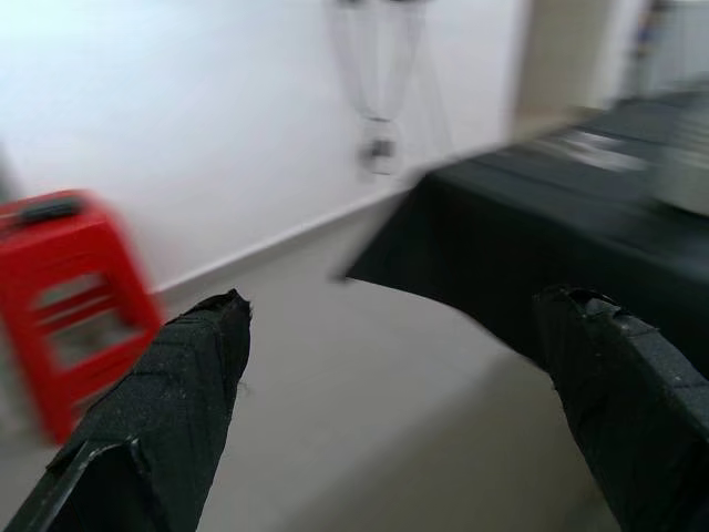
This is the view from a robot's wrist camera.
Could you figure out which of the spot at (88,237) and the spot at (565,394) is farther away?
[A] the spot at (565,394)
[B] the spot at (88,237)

B

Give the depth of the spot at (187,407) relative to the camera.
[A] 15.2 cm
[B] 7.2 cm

B

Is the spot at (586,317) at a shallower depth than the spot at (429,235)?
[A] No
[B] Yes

B

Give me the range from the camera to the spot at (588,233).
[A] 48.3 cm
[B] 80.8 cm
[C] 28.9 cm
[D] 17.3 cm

C

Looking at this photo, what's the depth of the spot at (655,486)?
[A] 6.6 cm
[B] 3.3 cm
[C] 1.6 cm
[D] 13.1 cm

A

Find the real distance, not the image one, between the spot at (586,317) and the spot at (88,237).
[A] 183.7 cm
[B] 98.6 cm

B

